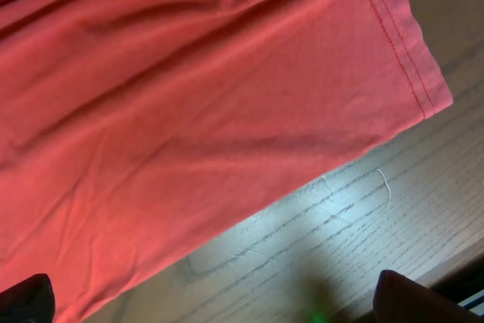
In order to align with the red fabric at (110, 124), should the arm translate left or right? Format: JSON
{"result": "left"}

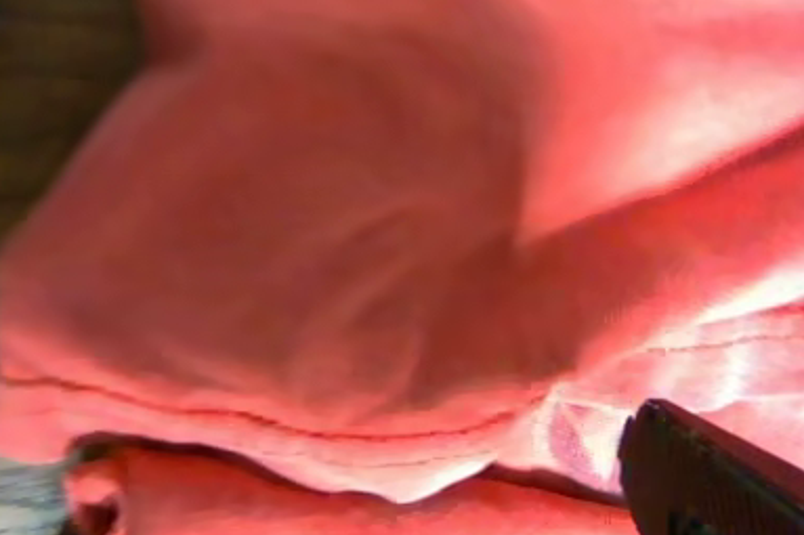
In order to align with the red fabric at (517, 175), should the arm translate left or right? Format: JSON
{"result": "right"}

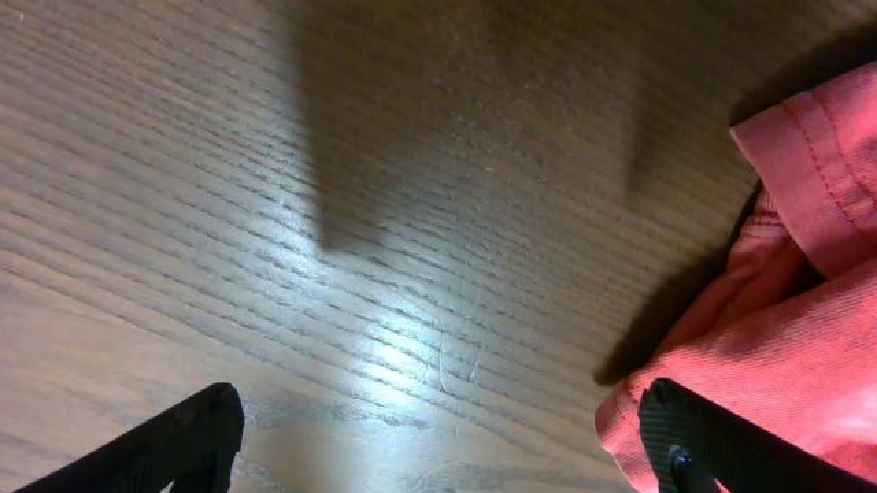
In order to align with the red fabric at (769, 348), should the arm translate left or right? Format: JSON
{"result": "right"}

